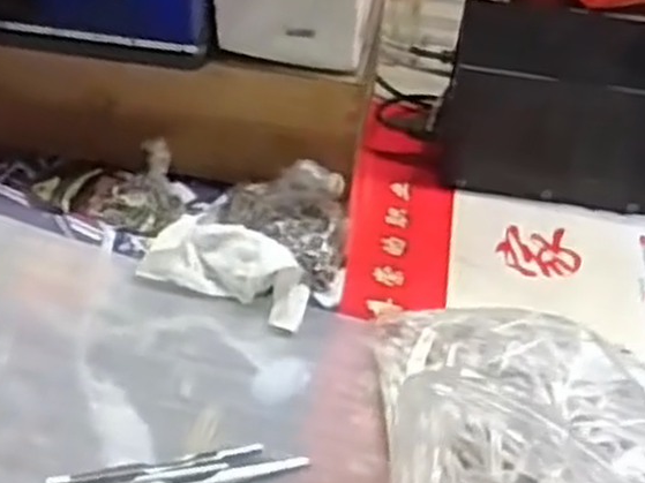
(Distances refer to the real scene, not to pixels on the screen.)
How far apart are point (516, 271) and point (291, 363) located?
0.166 metres

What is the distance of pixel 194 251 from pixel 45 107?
16.6 cm

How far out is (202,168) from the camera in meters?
0.617

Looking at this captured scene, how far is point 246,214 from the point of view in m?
0.575

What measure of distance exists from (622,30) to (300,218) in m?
0.241

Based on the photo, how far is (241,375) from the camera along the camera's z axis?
0.515m

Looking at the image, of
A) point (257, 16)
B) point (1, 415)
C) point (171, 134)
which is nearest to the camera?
point (1, 415)

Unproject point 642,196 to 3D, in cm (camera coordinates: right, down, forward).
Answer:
(22.2, -3.1, 62.4)

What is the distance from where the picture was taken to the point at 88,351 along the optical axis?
518 mm

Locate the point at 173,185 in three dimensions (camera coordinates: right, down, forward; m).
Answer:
(-0.101, -0.039, 0.619)

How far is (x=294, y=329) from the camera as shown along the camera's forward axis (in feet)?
1.757

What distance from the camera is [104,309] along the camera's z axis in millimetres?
537

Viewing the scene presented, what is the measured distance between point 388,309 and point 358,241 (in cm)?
6.4

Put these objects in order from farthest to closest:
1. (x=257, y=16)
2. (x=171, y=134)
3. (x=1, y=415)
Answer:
(x=171, y=134) > (x=257, y=16) > (x=1, y=415)

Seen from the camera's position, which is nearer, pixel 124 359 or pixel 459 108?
pixel 124 359

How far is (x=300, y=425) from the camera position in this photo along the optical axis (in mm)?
493

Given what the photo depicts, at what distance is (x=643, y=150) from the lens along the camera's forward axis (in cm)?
60.5

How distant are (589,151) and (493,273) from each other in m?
0.113

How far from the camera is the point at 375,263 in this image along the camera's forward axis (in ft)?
1.933

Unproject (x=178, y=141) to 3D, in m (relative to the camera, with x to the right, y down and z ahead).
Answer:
(-0.097, -0.068, 0.614)

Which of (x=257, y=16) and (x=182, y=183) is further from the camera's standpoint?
(x=182, y=183)

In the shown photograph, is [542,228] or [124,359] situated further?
[542,228]

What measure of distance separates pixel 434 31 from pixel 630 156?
24.8cm
